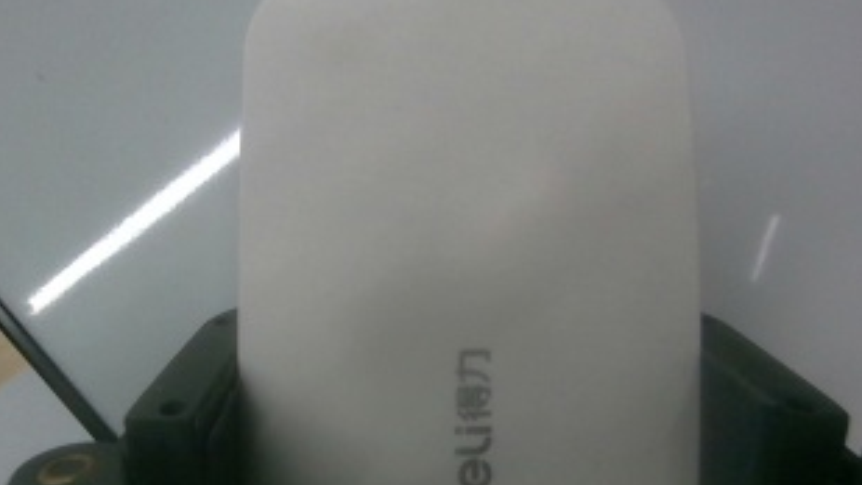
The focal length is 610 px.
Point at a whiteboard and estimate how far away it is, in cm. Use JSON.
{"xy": [810, 98], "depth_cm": 11.4}
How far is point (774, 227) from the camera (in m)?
0.116
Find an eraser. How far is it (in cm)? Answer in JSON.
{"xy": [461, 319], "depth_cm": 8.3}
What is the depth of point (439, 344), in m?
0.083
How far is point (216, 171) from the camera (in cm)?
9.7
